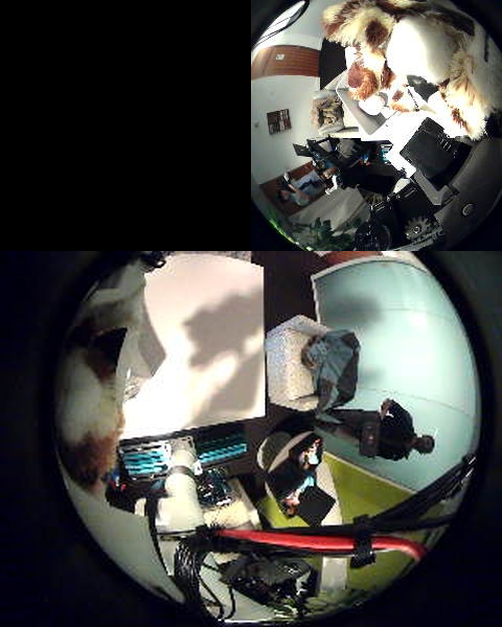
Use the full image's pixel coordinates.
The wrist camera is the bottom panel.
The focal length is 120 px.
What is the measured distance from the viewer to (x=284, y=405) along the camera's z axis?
1.139 metres

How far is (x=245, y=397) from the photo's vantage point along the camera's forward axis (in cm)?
46.6

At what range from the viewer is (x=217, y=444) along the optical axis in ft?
1.563

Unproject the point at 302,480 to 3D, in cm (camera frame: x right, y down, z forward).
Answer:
(27.2, 53.5, 77.4)

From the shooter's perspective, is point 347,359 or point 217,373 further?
point 347,359

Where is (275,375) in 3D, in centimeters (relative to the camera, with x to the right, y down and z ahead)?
(9.5, -34.3, 114.7)

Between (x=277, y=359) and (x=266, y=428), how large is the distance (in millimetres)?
849

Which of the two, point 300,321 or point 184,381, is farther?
point 300,321

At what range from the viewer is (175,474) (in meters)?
0.249

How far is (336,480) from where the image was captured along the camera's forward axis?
61.13 inches

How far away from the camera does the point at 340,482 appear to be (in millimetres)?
1469

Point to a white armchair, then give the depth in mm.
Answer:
(293, 368), 979 mm

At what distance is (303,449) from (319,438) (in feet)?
0.712

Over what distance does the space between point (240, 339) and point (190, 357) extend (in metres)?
0.198

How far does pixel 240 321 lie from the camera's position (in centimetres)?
38.7

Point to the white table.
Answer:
(212,337)

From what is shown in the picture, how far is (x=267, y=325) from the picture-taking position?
126.8cm

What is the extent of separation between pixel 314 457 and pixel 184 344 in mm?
1487

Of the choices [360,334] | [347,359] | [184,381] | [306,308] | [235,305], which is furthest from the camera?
[306,308]
